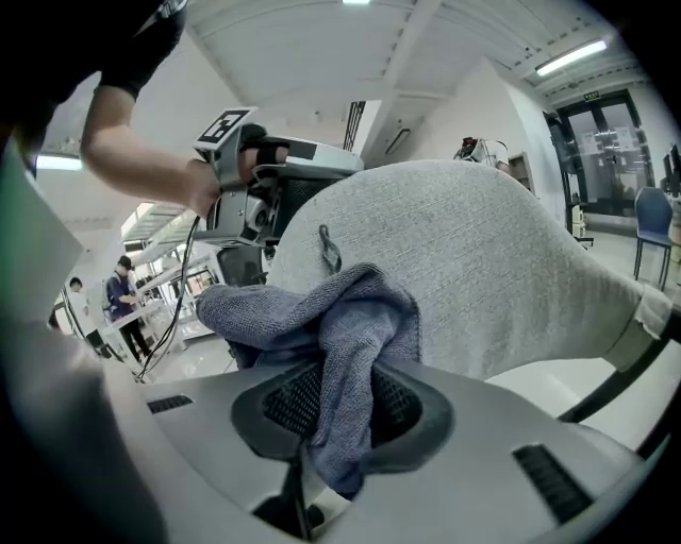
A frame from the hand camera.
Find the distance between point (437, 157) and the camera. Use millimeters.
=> 2729 millimeters
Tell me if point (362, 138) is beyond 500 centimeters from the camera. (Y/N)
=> N
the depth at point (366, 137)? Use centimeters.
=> 286.9 centimeters
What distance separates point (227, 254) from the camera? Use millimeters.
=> 1423 millimeters
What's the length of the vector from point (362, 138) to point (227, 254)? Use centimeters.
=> 377.7 centimeters
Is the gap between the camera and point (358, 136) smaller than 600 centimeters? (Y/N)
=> Y
